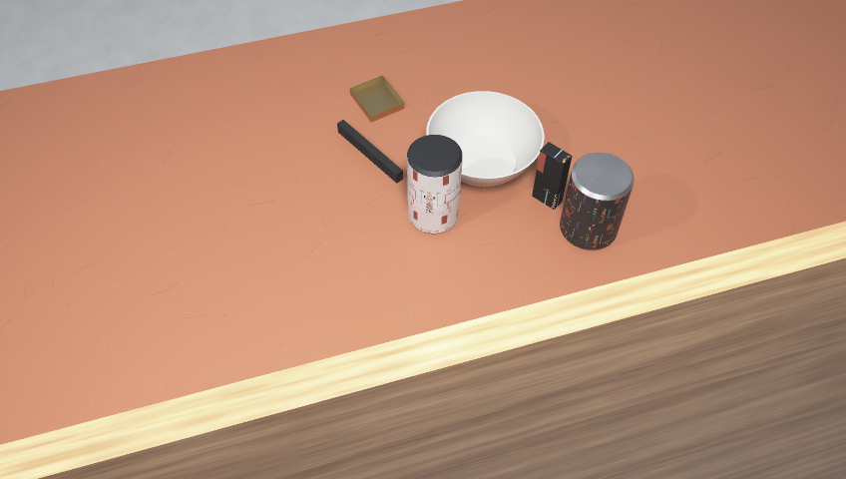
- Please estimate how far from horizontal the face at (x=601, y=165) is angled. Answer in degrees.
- 0 deg
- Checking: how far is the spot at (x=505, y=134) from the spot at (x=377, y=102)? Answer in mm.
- 192 millimetres
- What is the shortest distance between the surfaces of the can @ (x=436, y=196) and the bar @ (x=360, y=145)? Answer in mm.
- 39 millimetres
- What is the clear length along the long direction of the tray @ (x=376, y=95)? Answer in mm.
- 61 millimetres
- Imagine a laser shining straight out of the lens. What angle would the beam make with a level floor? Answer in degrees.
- 55 deg
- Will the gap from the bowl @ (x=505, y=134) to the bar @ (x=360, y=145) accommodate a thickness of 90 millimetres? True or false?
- False
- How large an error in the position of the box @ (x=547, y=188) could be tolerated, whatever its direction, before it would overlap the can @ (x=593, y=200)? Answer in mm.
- 13 millimetres
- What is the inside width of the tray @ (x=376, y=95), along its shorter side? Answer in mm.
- 51 millimetres
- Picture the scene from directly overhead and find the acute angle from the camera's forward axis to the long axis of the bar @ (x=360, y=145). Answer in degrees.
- 43 deg
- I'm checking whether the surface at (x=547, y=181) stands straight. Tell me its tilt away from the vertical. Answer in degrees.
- 0 deg
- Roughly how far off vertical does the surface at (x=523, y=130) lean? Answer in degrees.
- 31 deg
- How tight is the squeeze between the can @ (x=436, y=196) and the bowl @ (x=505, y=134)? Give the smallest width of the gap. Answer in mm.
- 5 millimetres
